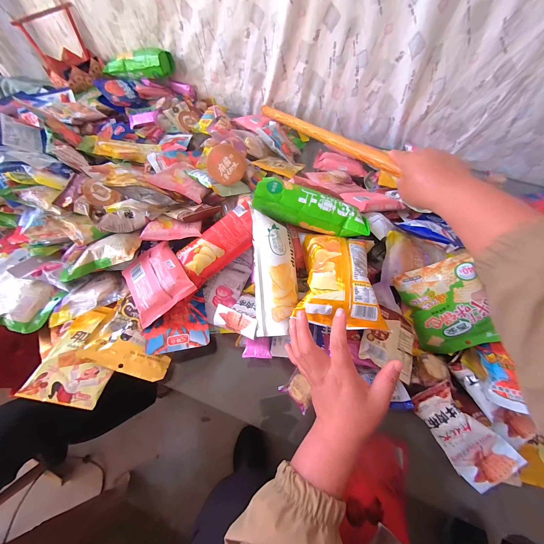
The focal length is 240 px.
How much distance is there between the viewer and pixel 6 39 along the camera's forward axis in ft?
2.535

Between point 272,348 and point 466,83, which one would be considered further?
point 466,83

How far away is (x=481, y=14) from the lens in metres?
0.467

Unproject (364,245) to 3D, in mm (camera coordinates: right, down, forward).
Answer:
(160, -46, 415)

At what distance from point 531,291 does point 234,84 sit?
0.867 meters

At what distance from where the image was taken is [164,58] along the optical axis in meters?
0.709

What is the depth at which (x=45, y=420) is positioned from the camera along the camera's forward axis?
0.429 metres

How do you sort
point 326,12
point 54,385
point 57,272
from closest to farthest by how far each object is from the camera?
point 54,385, point 57,272, point 326,12

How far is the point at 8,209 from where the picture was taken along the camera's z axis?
20.14 inches

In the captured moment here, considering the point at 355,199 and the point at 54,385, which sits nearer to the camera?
the point at 54,385

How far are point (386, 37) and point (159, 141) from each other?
64.2cm

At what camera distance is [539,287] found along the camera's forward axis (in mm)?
216

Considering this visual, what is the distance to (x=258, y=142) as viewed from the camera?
628 mm

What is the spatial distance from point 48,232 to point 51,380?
11.81 inches

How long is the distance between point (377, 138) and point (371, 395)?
2.408ft

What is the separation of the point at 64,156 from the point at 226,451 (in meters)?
0.891

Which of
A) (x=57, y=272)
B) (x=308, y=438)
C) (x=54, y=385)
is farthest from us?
(x=57, y=272)

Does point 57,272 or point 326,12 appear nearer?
point 57,272

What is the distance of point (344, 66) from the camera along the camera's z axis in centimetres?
60.7

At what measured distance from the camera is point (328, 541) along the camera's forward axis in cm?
23.6

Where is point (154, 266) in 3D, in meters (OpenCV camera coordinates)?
(-0.204, -0.009, 0.416)

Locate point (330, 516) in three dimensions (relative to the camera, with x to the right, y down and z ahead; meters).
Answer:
(0.061, 0.256, 0.249)

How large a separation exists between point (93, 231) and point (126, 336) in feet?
0.722
